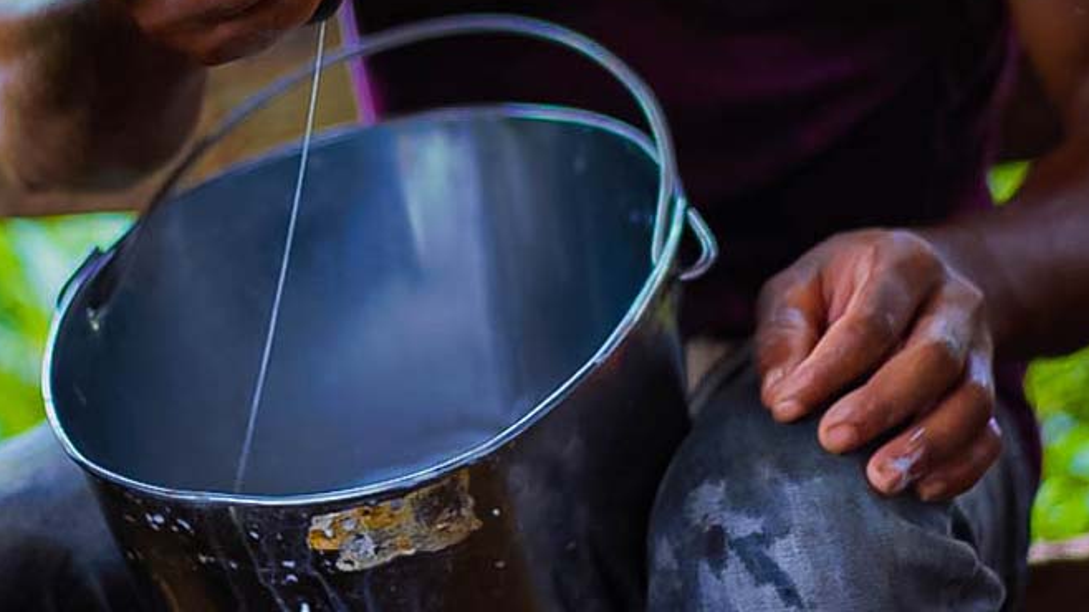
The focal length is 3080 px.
Q: What is the length of the bucket rim located at (454,460) at its widest or tallest, whichever is longer (cm)? No need to be exact. Don't use digits.
A: Twenty-seven centimetres
Q: How much distance separates the camera from the bucket handle located at (515,28) (cm)? No need to be exact. Don't use digits.
A: One hundred forty-six centimetres
Q: Which object, the stream of milk located at (283,270) or the bucket rim located at (454,460), has more distance to the camera?
A: The stream of milk
